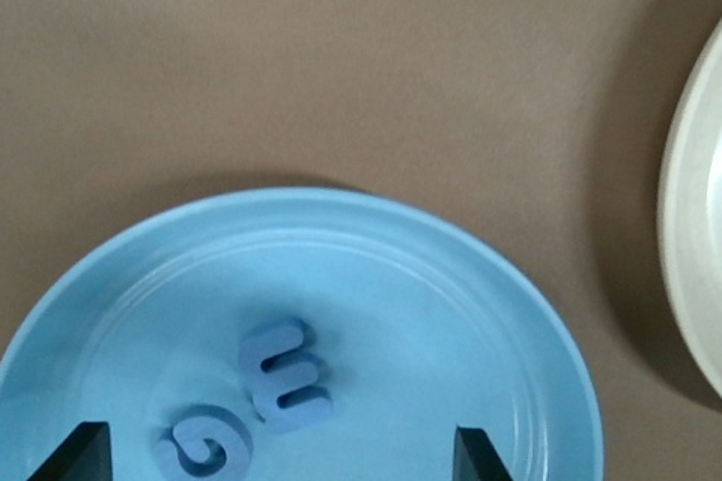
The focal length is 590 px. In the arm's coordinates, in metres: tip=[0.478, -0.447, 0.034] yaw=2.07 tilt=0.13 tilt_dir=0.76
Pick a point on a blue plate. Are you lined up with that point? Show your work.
Blue plate: pixel (433, 337)
Spot straight below the gripper: (286, 401)
Error right in the picture ≈ 0.050 m
Error up in the picture ≈ 0.021 m
Picture right, in the arm's axes = (cos(yaw), sin(yaw)) = (cos(2.07), sin(2.07)) = (-0.479, 0.878)
Picture up, in the arm's axes = (-sin(yaw), cos(yaw)) = (-0.878, -0.479)
Move = error right · picture right + error up · picture up = 0.050 · (-0.479, 0.878) + 0.021 · (-0.878, -0.479) = (-0.042, 0.034) m
New position = tip + move = (0.478, -0.447) + (-0.042, 0.034) = (0.436, -0.413) m
Distance to move = √((-0.042)² + 0.034²) = 0.054 m
Lined up (within 0.02 m)? 0.054 ≥ 0.02, so no
